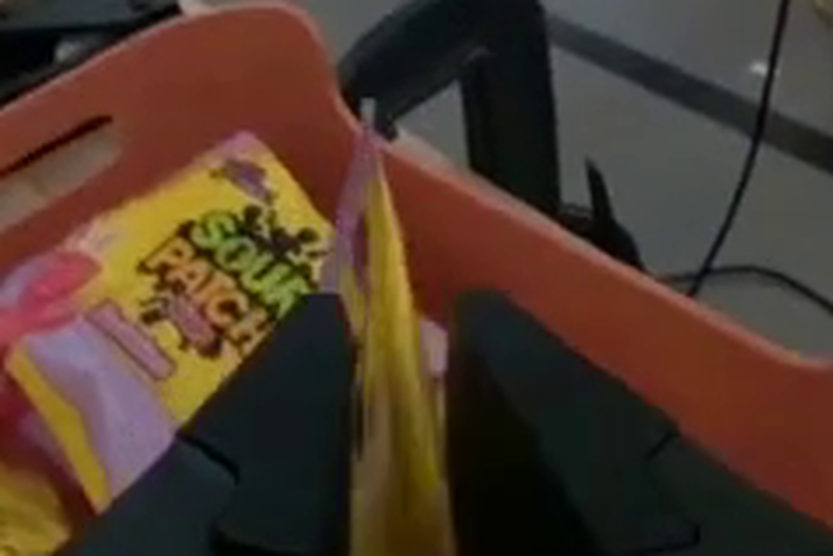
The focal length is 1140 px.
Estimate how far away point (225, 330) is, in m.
0.234
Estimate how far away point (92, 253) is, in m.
0.254
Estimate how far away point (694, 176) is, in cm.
156.9
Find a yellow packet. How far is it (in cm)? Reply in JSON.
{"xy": [124, 319], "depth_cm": 23.8}
